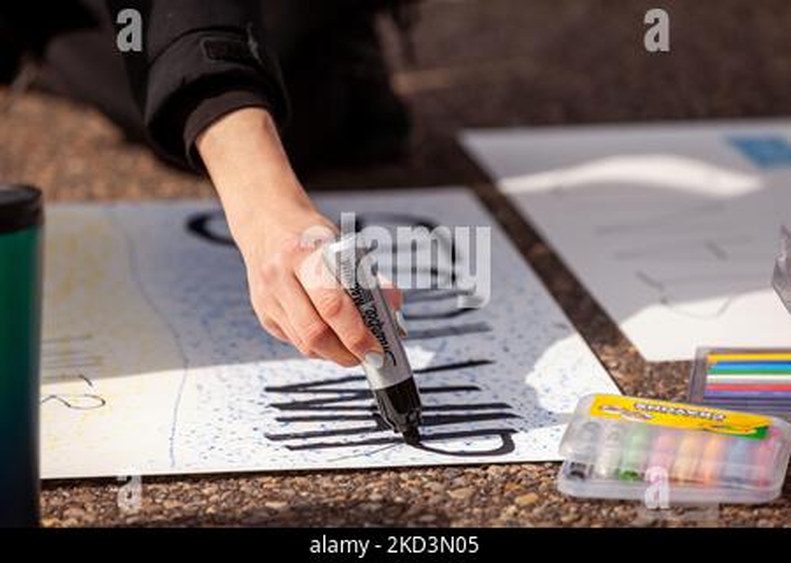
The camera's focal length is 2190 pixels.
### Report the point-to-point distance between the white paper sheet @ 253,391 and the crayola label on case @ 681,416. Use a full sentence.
The direct distance between the white paper sheet @ 253,391 and the crayola label on case @ 681,416 works out to 0.9 feet.

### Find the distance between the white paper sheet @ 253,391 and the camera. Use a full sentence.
Relative to the camera, the white paper sheet @ 253,391 sits at a depth of 4.6 feet.

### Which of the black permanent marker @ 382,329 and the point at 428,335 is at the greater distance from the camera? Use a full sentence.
Comparing how far the black permanent marker @ 382,329 and the point at 428,335 are from the camera, the farther is the point at 428,335.

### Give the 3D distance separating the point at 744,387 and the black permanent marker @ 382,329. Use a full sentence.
A straight line from the point at 744,387 to the black permanent marker @ 382,329 would be 0.8 feet long.

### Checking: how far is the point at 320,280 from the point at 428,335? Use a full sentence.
The actual distance between the point at 320,280 and the point at 428,335 is close to 0.9 feet.

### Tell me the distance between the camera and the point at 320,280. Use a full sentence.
The scene depth at the point at 320,280 is 4.0 feet.

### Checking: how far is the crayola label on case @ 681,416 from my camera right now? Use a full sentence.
From the lens, the crayola label on case @ 681,416 is about 4.2 feet away.

